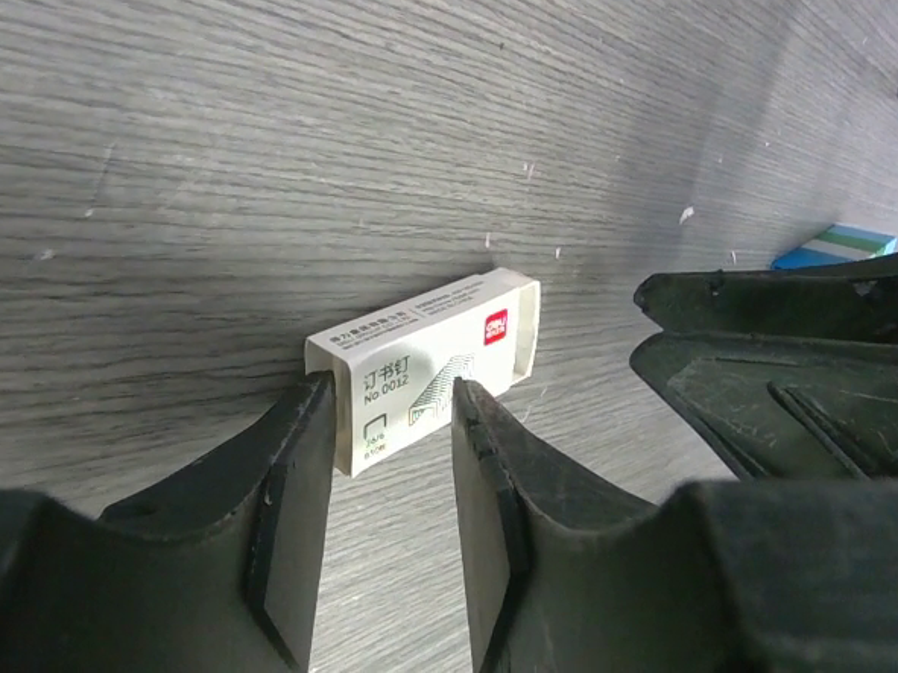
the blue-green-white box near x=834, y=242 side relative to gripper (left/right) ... right
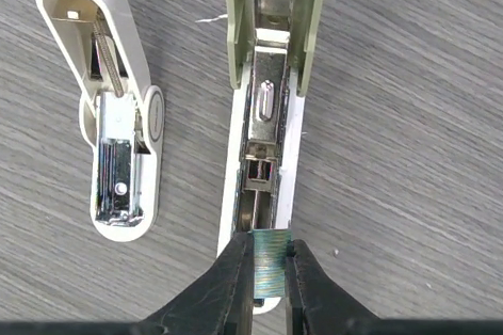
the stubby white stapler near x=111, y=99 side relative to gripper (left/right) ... left
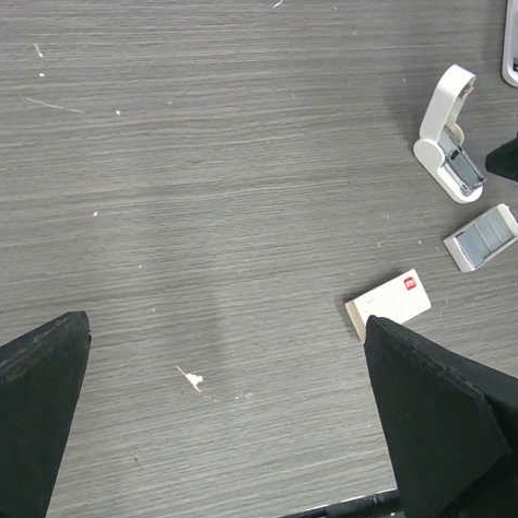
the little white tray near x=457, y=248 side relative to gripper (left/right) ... right
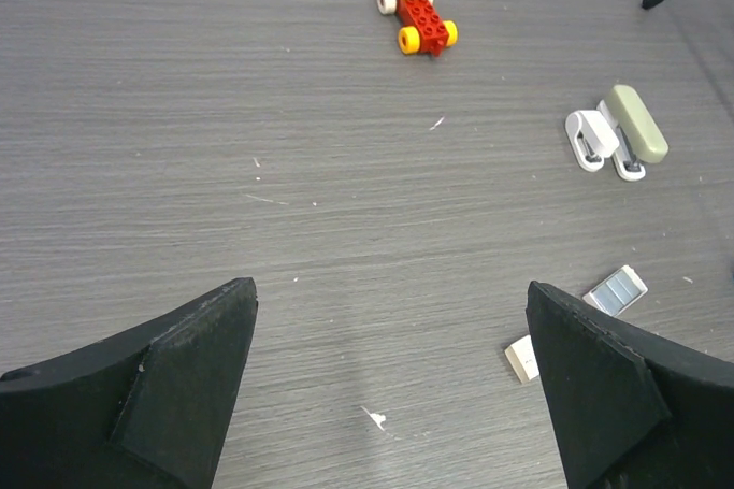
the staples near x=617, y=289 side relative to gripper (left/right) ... right
